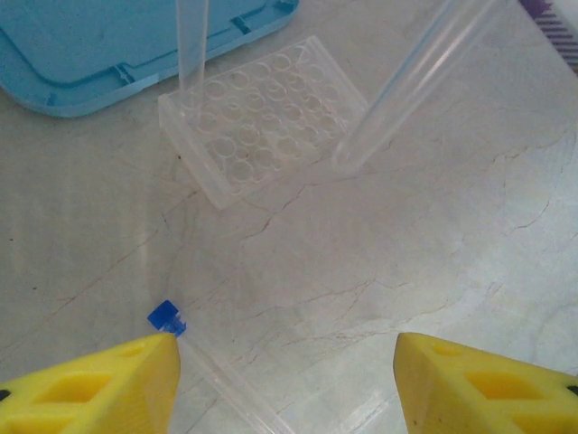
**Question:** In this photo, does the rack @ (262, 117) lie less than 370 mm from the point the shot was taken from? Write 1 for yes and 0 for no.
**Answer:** 1

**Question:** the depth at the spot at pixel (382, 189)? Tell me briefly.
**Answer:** The estimated depth of the spot at pixel (382, 189) from the camera is 288 mm.

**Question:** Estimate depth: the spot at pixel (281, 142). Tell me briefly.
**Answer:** The distance from the camera to the spot at pixel (281, 142) is 272 mm.

